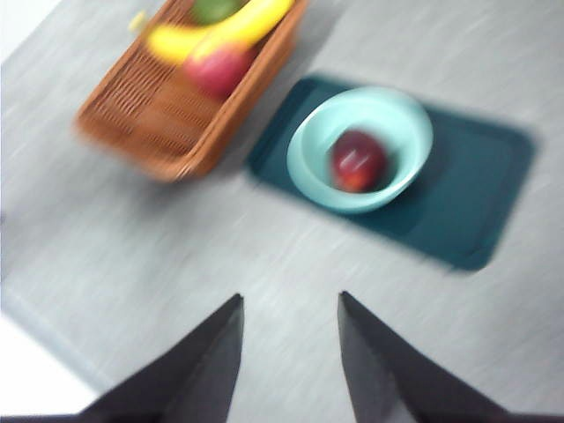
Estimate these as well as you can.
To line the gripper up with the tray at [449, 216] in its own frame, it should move 0.15 metres right and 0.07 metres down.
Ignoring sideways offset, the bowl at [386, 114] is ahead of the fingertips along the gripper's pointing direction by 0.30 metres.
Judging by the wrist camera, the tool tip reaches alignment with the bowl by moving up.
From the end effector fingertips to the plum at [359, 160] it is 0.26 metres.
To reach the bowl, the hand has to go right.
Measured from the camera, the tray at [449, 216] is 0.37 metres away.
